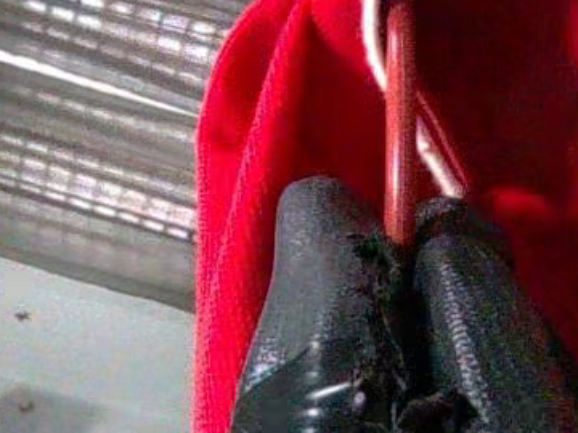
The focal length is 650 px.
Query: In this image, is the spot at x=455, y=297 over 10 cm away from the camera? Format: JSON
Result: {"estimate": false}
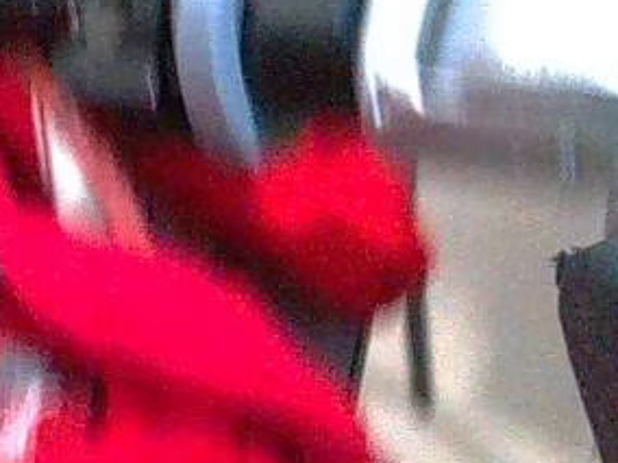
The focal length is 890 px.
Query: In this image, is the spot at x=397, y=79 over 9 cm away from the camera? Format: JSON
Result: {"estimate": true}
